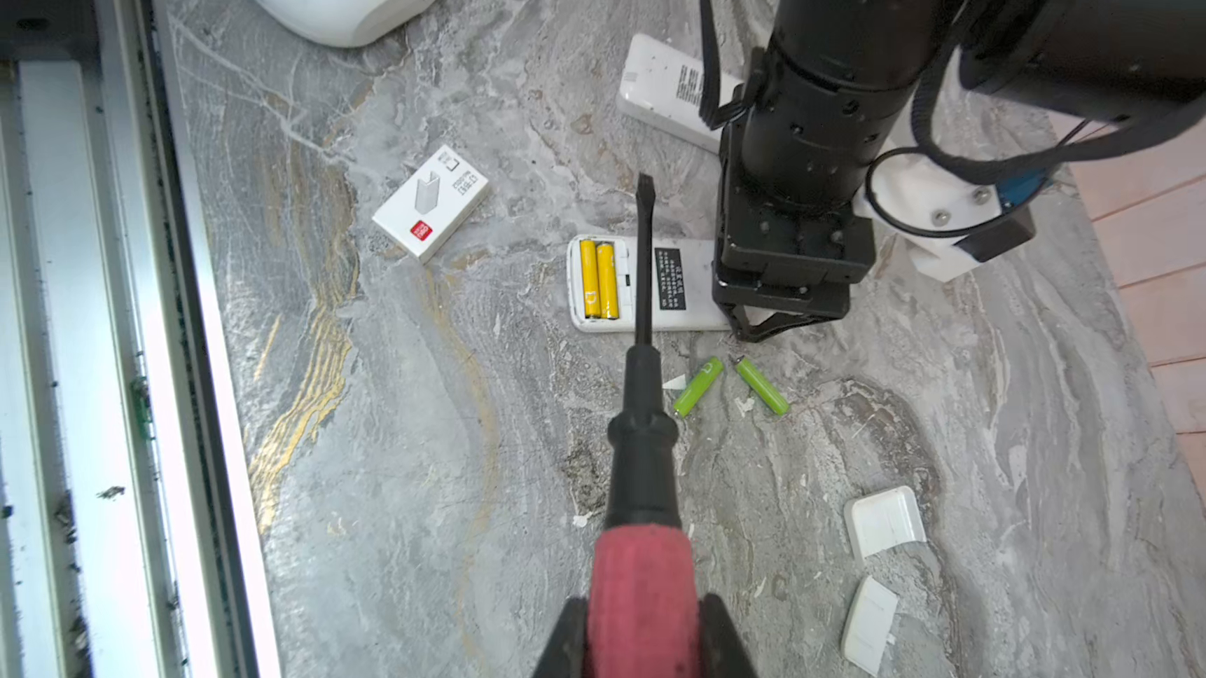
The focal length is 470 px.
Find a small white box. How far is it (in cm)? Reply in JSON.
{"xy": [436, 197], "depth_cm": 25.3}
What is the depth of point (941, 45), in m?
0.156
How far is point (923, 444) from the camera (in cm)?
34.4
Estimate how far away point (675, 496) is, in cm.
9.5
